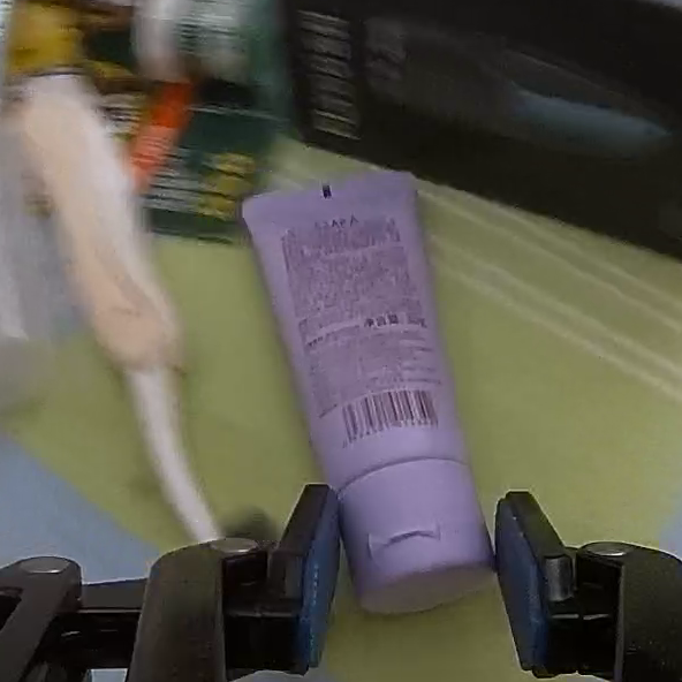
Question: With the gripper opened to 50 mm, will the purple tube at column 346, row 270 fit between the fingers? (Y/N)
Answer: Y

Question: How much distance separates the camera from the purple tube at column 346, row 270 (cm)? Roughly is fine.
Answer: 19 cm

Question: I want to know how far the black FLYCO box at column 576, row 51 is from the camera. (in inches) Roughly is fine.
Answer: 7 in

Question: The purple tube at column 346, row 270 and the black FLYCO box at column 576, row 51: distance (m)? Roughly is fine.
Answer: 0.07 m

